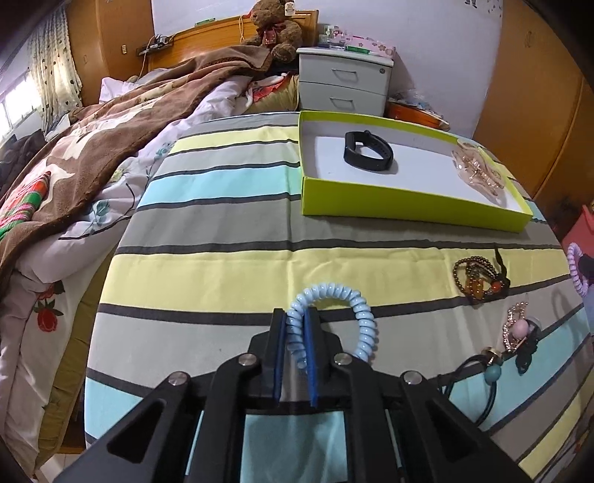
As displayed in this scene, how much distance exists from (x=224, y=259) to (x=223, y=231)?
27 millimetres

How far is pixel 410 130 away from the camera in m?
0.240

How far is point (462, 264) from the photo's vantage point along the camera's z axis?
5.91 inches

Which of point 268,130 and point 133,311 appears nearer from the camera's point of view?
point 133,311

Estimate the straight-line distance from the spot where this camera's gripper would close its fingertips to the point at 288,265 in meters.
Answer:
0.034

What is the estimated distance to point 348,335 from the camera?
123 millimetres

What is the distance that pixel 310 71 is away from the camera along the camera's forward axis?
0.738 meters

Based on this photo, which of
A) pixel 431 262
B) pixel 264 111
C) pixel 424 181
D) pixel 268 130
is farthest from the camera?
pixel 264 111

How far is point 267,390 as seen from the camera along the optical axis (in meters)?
0.064

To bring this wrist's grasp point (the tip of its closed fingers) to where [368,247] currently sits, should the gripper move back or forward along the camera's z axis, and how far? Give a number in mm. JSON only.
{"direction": "forward", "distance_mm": 28}

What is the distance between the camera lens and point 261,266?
14.8 centimetres

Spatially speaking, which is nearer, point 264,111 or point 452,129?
point 264,111

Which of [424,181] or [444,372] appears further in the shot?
[424,181]

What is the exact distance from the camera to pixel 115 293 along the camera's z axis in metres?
0.133

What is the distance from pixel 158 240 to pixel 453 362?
0.233m

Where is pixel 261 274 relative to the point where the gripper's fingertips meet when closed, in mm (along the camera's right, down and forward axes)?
(-20, -23, 15)

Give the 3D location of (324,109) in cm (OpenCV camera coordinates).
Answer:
(14.0, -65.8, 87.3)

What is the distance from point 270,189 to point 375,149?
137 millimetres

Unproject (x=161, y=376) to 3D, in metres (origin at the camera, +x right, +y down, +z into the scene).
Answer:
(-0.078, 0.071, 0.104)

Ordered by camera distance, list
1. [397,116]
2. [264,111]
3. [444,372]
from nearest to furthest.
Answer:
[444,372]
[264,111]
[397,116]

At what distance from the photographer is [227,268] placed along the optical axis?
0.484 feet

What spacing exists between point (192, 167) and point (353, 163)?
17.2 centimetres

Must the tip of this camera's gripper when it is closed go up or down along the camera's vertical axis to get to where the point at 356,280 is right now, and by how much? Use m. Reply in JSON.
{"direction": "up", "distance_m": 0.019}

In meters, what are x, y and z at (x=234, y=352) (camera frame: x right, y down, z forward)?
(-0.033, 0.054, 0.116)

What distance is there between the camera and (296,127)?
271 mm

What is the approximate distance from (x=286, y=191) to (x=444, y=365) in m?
0.180

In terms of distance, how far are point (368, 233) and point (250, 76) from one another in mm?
920
